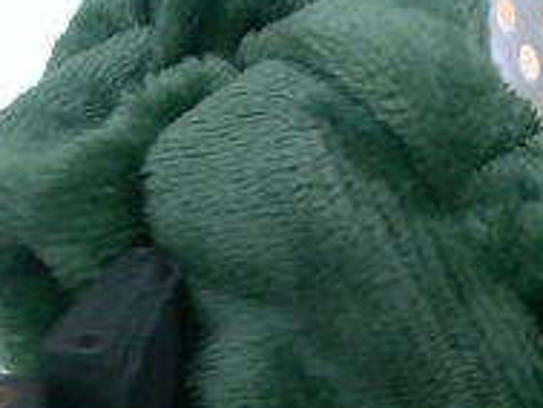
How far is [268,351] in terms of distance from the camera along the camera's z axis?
0.251ft

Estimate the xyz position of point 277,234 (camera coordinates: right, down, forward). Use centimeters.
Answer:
(0.1, 0.4, 7.5)

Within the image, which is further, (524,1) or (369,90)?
(524,1)

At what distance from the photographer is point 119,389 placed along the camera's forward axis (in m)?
0.06

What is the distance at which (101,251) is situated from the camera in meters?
0.09

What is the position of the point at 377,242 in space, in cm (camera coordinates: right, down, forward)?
(1.3, 0.5, 7.4)

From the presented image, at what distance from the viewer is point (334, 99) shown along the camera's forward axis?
3.09 inches

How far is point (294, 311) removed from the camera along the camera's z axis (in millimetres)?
76

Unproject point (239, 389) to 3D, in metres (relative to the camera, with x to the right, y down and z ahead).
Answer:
(-0.004, 0.023, 0.075)

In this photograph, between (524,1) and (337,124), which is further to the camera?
(524,1)

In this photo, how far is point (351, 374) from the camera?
7.4 centimetres

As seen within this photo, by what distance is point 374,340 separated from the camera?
0.07m

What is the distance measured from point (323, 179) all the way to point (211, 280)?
0.02 m

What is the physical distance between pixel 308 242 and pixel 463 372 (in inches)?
0.96

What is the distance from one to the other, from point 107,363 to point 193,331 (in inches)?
0.77

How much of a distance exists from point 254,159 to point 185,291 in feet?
0.07

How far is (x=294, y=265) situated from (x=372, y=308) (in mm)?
11

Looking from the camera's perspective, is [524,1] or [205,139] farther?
[524,1]

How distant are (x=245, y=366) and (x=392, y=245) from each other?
0.02 metres

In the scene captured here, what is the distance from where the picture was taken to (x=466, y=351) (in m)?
0.07

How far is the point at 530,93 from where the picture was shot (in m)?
0.16
